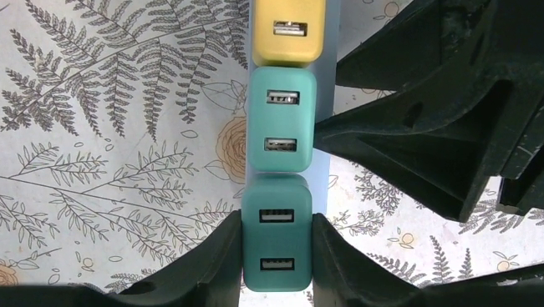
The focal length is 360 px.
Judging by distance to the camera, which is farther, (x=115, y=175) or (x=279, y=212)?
(x=115, y=175)

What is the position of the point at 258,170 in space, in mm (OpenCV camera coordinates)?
(-5, 7, 140)

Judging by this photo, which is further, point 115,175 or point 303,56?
point 115,175

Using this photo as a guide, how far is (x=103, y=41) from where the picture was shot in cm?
20.0

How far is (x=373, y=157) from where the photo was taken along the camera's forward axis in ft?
0.53

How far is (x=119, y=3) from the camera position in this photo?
7.78 inches

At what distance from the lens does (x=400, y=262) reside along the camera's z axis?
228mm

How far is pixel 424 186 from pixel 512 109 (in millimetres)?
82

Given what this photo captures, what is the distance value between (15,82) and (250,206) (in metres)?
0.16

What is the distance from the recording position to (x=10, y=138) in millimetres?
204

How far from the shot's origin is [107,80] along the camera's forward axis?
0.20 metres

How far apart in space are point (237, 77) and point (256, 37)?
7.3 centimetres

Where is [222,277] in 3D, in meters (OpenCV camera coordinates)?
(-0.013, 0.034, 0.097)

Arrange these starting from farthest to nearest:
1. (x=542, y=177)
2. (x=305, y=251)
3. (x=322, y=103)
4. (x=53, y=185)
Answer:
(x=53, y=185), (x=322, y=103), (x=305, y=251), (x=542, y=177)

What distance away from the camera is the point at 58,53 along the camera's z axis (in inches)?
7.86

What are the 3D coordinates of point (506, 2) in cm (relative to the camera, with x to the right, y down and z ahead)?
(4.6, -3.0, 7.0)

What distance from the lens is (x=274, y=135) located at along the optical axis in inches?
5.45

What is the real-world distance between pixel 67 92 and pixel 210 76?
0.08 m

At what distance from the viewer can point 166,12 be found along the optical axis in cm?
20.0

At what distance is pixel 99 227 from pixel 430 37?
0.20 meters

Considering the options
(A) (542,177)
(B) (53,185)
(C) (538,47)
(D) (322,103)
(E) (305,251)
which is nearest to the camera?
(C) (538,47)

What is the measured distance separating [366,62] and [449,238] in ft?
0.44

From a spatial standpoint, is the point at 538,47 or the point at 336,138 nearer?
the point at 538,47
